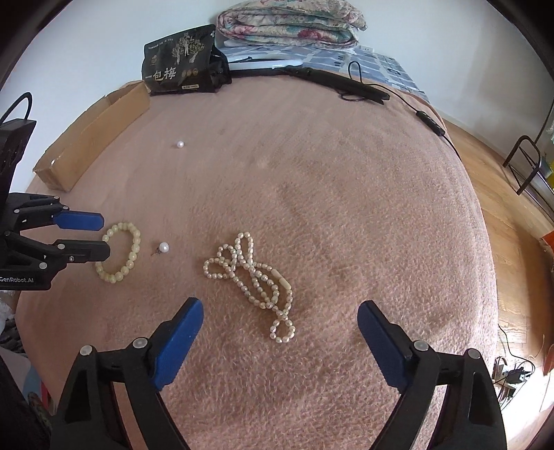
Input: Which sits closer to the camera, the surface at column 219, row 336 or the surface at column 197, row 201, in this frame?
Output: The surface at column 219, row 336.
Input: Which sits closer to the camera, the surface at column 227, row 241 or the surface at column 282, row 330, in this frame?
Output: The surface at column 282, row 330.
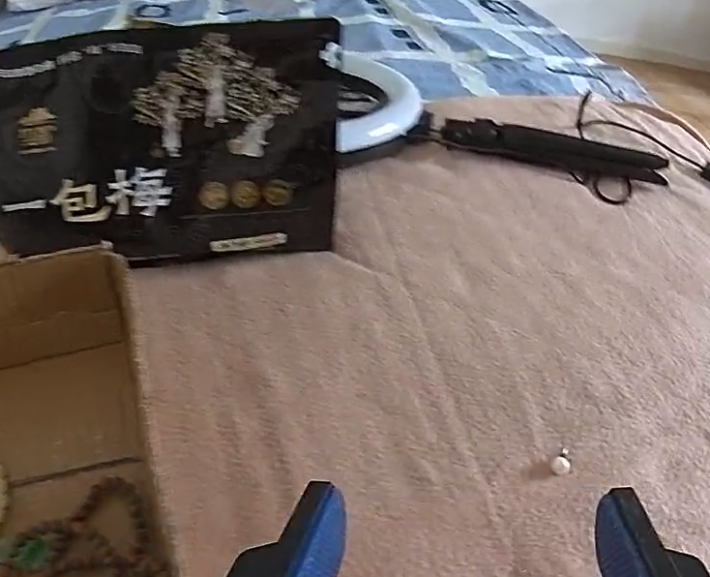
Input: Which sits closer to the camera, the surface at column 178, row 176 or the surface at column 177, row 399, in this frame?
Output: The surface at column 177, row 399.
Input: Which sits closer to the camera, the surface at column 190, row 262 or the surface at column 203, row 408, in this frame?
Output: The surface at column 203, row 408.
